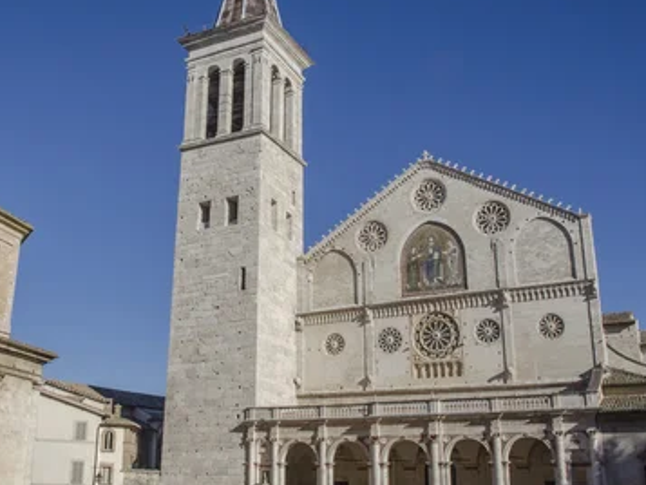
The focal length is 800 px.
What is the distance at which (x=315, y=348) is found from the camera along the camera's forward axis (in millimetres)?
40655

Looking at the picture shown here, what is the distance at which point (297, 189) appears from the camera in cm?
4419

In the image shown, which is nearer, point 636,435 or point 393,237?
point 636,435

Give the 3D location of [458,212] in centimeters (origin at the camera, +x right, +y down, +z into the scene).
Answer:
(651, -145, 3936)

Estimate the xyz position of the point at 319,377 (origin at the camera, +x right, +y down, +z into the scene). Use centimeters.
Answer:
(-21, 671, 4013)

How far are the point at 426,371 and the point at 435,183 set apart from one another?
9358 mm

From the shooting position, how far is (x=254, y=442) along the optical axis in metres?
36.0

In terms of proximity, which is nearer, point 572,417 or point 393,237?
point 572,417

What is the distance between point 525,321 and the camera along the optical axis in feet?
120

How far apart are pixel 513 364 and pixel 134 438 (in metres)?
24.1

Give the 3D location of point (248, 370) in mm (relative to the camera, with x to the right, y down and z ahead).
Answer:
(-3448, 5905, 37009)

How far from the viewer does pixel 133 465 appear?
4983cm

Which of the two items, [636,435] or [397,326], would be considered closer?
[636,435]

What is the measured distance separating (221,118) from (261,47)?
4.28 meters

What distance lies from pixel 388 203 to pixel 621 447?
16.0m

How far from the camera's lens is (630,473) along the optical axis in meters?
31.0

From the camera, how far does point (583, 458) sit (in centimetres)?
3119

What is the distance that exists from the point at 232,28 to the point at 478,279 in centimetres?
1876

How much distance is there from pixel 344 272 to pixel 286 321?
12.8 ft

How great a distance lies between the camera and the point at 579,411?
31438 mm

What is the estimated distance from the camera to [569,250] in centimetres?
3666
